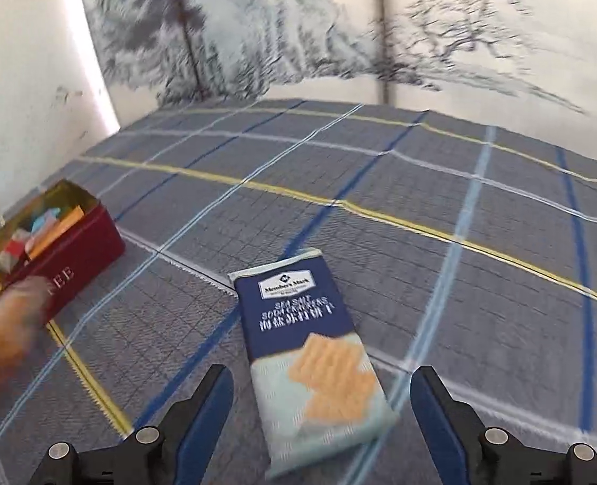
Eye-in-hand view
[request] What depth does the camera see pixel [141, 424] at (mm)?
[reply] 139 mm.
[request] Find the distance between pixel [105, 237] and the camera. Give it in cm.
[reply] 24.3 cm, roughly.
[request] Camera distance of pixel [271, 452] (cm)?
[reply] 11.2 cm, roughly.
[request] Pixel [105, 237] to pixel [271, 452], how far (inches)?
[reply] I'd say 8.7 in.
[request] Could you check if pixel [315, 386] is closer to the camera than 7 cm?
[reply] no
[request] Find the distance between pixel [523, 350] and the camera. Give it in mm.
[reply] Approximately 140 mm.
